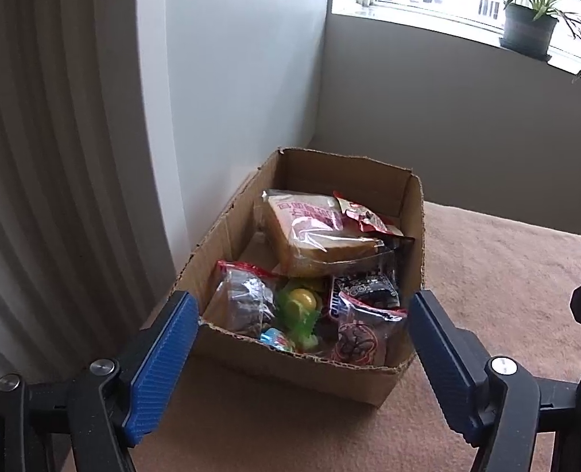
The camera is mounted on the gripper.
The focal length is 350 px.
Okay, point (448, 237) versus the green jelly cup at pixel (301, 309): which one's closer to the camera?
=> the green jelly cup at pixel (301, 309)
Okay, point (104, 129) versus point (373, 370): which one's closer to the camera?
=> point (373, 370)
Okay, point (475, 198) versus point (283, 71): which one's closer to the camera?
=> point (283, 71)
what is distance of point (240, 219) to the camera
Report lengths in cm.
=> 34 cm
